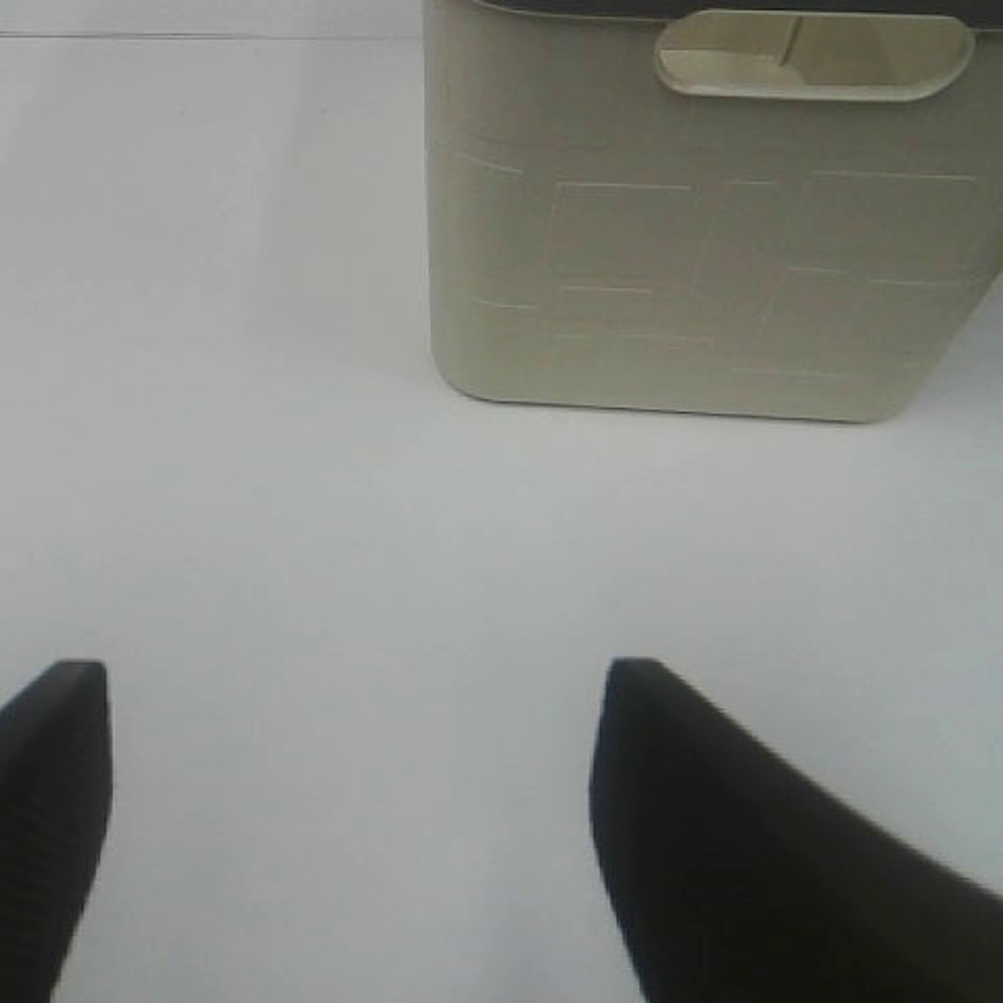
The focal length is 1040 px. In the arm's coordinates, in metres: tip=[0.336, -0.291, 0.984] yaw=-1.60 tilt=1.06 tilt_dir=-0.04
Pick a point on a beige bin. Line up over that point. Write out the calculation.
Beige bin: at (749, 210)
Spot straight below the gripper: below the image
Error right in the image ~ 0.148 m
Error up in the image ~ 0.250 m
Image right, in the arm's axes = (cos(yaw), sin(yaw)) = (cos(-1.60), sin(-1.60)) = (-0.029, -1.000)
Image up, in the arm's axes = (-sin(yaw), cos(yaw)) = (1.000, -0.029)
Move = error right * image right + error up * image up = 0.148 * (-0.029, -1.000) + 0.250 * (1.000, -0.029) = (0.246, -0.155) m
Goal = tip + move = (0.336, -0.291) + (0.246, -0.155) = (0.582, -0.446) m
Distance to move = sqrt(0.246**2 + (-0.155)**2) = 0.291 m
Lined up to begin with (within 0.02 m)? 0.291 >= 0.02, so no
